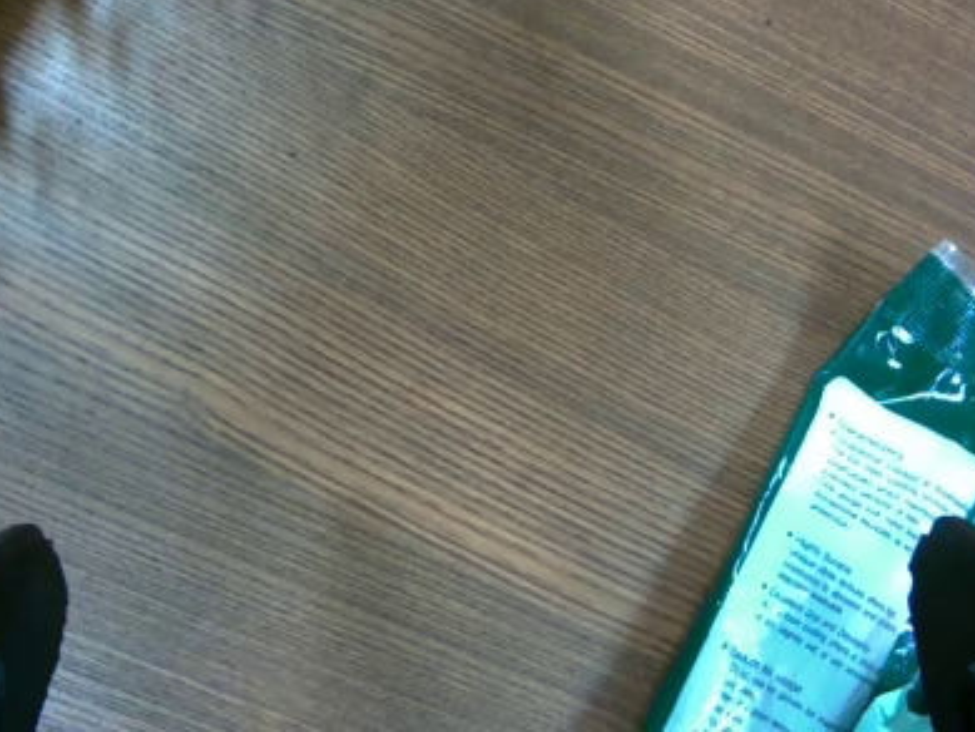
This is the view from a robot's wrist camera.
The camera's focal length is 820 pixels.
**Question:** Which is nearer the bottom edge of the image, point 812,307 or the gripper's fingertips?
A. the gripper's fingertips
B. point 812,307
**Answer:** A.

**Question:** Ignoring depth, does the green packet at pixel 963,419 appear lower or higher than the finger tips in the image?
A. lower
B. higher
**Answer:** B.

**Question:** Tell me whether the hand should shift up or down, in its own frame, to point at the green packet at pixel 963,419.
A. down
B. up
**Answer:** A.

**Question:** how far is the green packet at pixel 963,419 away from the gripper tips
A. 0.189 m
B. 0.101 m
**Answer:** A.

